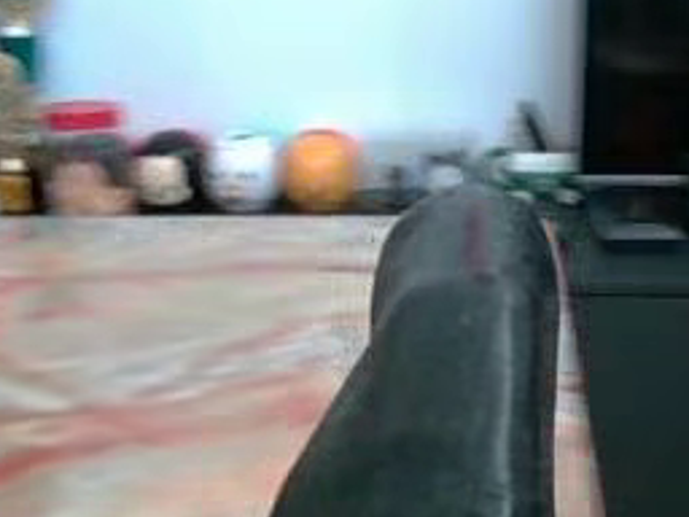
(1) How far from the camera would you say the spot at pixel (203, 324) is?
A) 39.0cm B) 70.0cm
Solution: B
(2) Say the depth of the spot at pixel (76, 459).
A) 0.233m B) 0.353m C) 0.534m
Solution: C
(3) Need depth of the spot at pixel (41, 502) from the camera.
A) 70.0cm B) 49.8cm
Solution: B
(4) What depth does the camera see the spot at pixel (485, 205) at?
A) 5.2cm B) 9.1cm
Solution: B
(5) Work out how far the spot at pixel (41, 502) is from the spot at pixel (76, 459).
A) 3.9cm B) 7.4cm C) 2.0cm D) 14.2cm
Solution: A
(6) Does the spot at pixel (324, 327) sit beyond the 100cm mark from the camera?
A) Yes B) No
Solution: B
